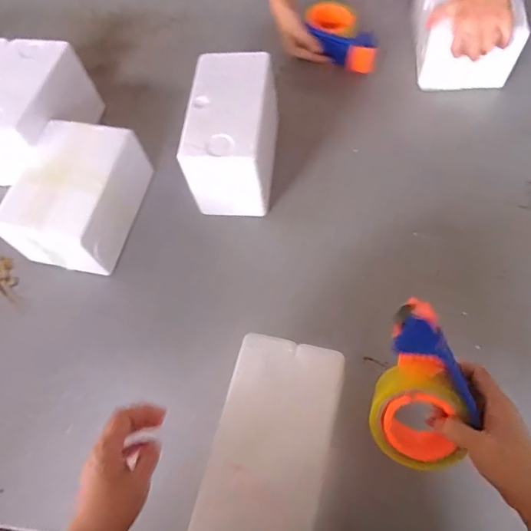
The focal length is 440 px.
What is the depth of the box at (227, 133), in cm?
73.5
